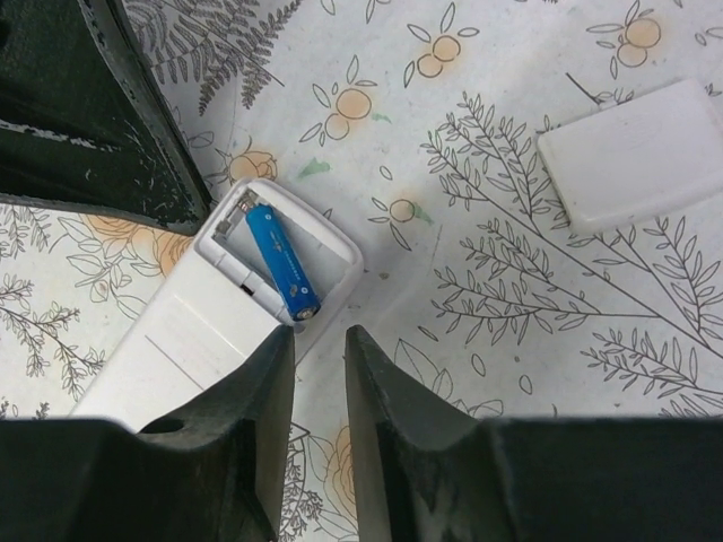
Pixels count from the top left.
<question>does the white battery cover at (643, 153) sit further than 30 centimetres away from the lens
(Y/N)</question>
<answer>N</answer>
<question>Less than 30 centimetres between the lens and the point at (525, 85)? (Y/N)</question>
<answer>Y</answer>
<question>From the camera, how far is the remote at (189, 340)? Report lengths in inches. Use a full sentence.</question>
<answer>The remote at (189, 340) appears at a camera distance of 6.3 inches.</answer>
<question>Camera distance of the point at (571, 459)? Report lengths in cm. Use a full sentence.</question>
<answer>In this image, the depth of the point at (571, 459) is roughly 3.3 centimetres.</answer>
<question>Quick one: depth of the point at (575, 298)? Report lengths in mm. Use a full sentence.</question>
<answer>The point at (575, 298) lies at roughly 159 millimetres from the camera.</answer>
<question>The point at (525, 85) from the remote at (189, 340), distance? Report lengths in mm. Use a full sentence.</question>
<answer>distance from the point at (525, 85) to the remote at (189, 340) is roughly 141 millimetres</answer>
